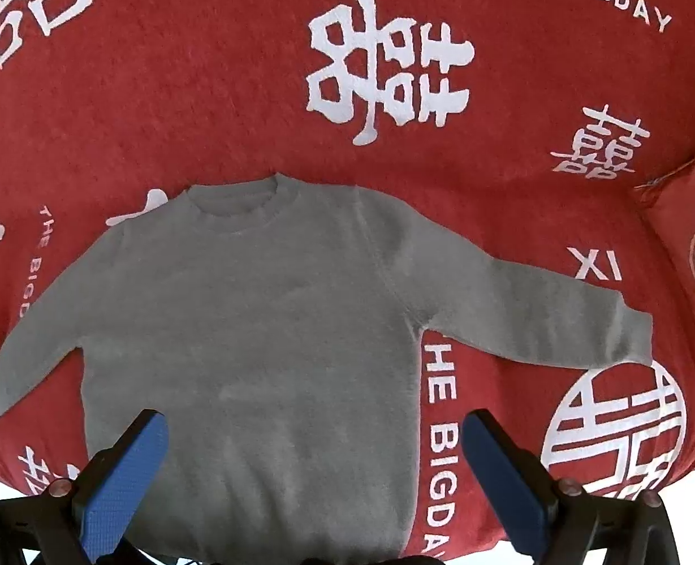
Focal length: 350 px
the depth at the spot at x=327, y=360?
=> 0.36 metres.
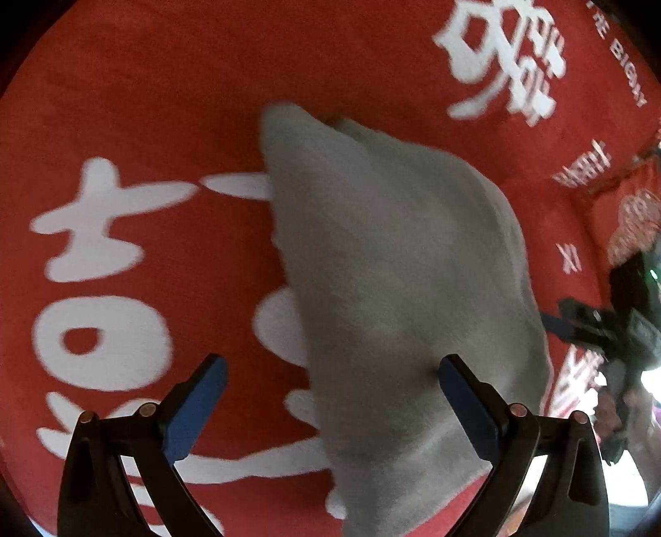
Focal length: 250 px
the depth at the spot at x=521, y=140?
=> 0.18 metres.
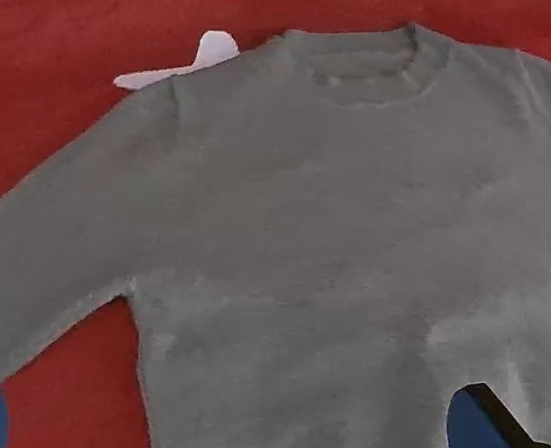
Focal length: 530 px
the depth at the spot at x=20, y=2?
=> 0.40 metres.
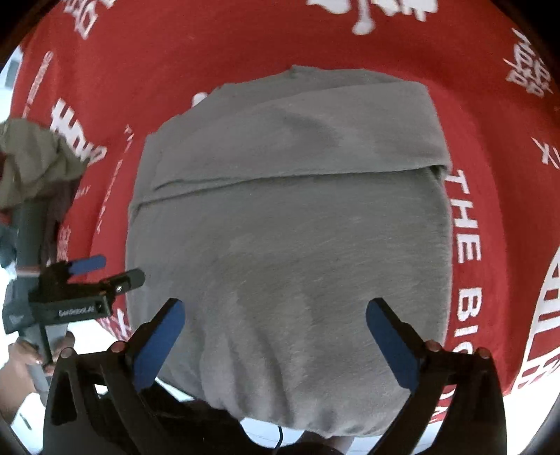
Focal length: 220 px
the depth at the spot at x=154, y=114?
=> 0.37 metres.
